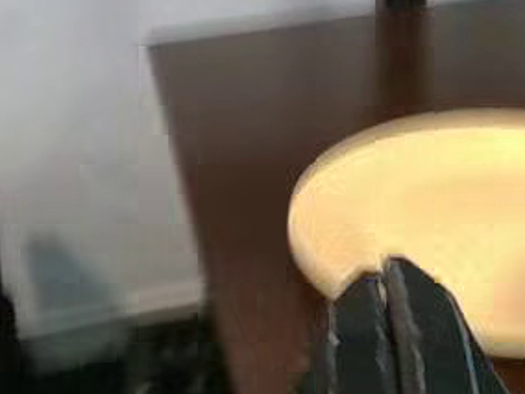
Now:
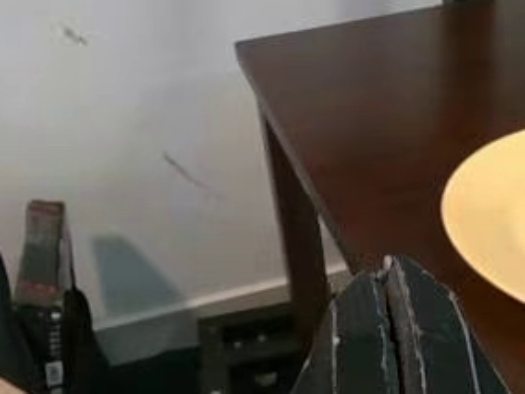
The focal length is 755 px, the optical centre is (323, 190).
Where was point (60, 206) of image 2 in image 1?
out of view
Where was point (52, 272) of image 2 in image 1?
out of view
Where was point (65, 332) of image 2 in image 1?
out of view
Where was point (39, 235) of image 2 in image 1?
out of view
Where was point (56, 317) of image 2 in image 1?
out of view
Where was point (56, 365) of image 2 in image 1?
out of view
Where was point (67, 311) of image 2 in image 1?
out of view
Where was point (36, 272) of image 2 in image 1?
out of view
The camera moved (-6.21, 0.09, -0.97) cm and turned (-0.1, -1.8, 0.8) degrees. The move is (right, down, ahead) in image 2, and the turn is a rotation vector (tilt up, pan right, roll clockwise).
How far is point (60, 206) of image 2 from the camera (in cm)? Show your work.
Same point in image 1: out of view, so can't triangulate
Depth by eye ≈ 103.5 cm
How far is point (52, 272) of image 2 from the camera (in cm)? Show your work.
Same point in image 1: out of view, so can't triangulate
Depth by eye ≈ 90.5 cm
